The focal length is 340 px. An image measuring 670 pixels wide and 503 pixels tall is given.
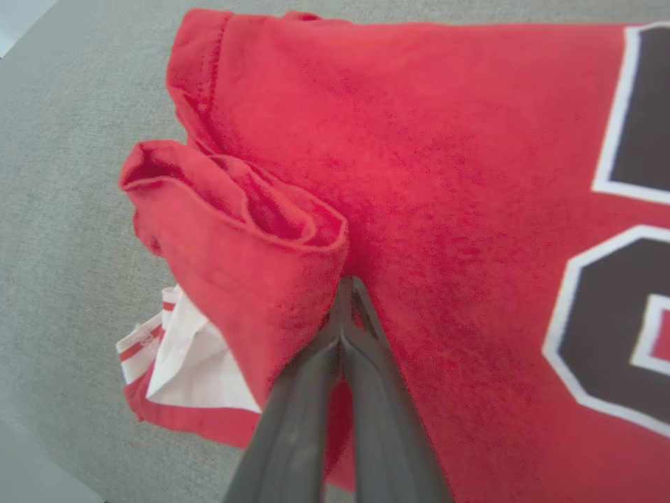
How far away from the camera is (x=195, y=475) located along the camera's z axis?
135mm

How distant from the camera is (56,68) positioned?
311 millimetres

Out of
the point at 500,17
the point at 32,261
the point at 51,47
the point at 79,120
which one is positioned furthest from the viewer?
the point at 51,47

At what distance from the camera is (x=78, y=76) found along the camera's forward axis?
0.282 meters

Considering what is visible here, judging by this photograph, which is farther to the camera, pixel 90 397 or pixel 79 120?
pixel 79 120

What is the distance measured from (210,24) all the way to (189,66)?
0.065 ft

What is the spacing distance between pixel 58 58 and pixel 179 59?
278mm

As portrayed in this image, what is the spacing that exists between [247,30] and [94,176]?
0.146m

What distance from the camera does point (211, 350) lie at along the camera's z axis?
4.60 inches

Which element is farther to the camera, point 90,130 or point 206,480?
point 90,130

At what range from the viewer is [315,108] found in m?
0.121

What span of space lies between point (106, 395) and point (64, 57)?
1.020ft

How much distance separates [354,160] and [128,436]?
0.157 metres

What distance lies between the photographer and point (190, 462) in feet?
0.450

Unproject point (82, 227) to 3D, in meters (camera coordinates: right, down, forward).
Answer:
(-0.148, -0.014, 0.206)

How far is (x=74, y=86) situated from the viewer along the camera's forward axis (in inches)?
10.89

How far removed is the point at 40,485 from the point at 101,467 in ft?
0.157

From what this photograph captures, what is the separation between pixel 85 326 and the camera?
18.1 cm

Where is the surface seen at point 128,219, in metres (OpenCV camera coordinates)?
(-0.113, -0.017, 0.192)

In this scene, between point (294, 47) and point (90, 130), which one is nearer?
point (294, 47)

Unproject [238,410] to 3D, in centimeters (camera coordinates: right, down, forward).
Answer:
(-3.7, 6.0, 12.6)

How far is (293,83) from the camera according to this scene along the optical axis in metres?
0.124

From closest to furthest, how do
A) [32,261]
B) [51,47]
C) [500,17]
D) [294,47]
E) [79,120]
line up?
1. [294,47]
2. [500,17]
3. [32,261]
4. [79,120]
5. [51,47]
